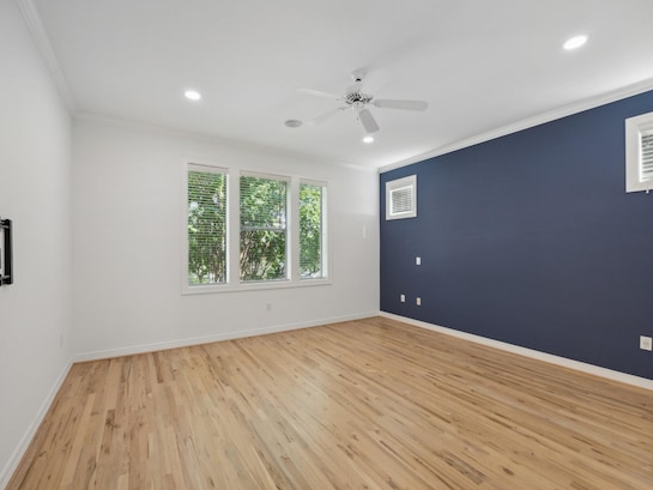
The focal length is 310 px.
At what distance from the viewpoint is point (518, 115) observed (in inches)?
143

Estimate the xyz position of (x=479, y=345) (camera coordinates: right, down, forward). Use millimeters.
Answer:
(2078, 1366, 4133)

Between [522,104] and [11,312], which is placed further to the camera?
[522,104]

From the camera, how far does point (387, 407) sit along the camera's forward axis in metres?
2.49

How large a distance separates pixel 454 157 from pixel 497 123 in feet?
2.61

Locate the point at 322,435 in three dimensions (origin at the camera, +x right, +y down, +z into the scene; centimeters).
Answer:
(-3, 133, 211)

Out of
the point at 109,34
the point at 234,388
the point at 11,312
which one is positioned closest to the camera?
the point at 11,312

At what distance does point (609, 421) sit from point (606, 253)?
1.66 meters

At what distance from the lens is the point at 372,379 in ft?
10.0

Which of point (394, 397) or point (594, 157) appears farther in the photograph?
point (594, 157)

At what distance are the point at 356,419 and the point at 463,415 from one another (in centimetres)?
84

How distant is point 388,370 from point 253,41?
3260mm

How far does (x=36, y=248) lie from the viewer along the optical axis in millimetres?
2281

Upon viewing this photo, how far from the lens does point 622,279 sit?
3.03 m

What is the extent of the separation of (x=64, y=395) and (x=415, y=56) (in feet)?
13.7

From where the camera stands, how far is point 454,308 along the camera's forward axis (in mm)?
4559

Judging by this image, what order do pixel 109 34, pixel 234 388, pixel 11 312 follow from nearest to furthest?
pixel 11 312, pixel 109 34, pixel 234 388

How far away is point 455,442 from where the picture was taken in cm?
203

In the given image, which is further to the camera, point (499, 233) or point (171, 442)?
point (499, 233)

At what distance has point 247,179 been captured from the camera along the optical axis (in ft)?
15.2

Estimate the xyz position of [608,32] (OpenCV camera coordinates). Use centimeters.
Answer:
(204, -154, 225)

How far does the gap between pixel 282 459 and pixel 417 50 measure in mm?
3081

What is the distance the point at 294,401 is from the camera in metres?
2.58
